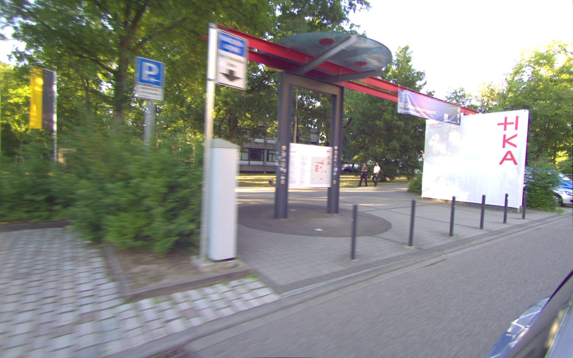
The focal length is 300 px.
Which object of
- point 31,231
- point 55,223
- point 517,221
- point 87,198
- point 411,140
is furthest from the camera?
point 411,140

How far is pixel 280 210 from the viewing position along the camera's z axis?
8.07 m

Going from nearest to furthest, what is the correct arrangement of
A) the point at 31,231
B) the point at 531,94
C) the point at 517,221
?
the point at 31,231 < the point at 517,221 < the point at 531,94

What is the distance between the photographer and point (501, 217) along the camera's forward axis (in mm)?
9826

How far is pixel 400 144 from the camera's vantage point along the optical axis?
2634 centimetres

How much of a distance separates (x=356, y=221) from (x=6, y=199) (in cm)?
790

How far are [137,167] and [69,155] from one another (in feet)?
13.3

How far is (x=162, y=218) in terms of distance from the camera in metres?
4.54

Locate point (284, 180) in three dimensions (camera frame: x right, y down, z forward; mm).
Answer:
(42, 118, 8160)

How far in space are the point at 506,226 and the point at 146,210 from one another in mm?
9362

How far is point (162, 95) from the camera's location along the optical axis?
5.17 metres

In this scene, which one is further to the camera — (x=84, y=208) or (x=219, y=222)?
(x=219, y=222)

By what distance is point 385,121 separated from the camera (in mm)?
26246

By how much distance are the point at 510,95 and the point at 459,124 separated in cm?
1315

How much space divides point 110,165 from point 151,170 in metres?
0.79

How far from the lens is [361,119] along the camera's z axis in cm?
3088

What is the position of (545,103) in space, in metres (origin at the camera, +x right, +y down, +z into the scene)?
(21.23, -5.60, 23.95)

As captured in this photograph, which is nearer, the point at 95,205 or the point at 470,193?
the point at 95,205

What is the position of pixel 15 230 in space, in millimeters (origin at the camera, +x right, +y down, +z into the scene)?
(-4987, 994, 5538)

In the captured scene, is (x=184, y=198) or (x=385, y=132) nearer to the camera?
(x=184, y=198)

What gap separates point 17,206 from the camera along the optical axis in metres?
5.93

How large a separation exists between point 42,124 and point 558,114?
38043 millimetres

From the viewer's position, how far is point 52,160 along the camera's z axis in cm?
633
